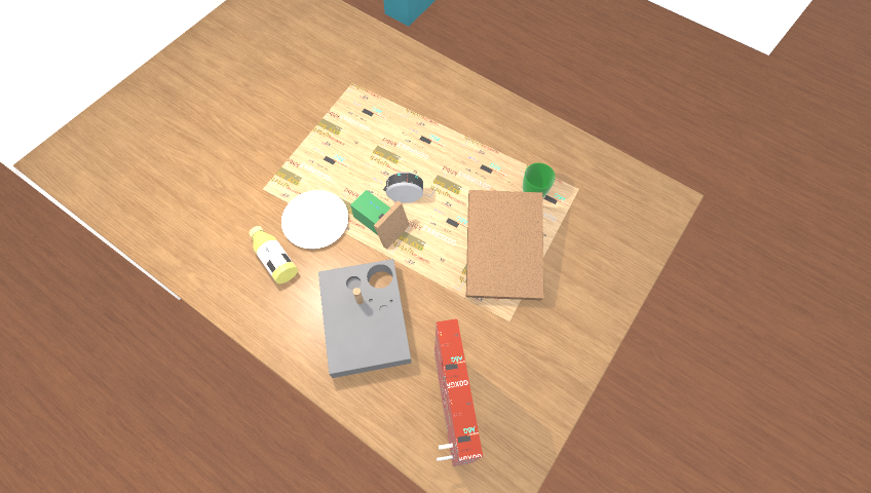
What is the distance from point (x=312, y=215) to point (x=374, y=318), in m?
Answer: 0.304 m.
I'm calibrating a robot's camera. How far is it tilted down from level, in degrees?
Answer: 65°.
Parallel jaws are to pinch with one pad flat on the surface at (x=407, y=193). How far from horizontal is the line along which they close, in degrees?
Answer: 0°.
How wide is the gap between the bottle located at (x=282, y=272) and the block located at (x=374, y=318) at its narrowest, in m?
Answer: 0.050 m.
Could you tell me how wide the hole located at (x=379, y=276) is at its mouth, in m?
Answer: 0.055 m.
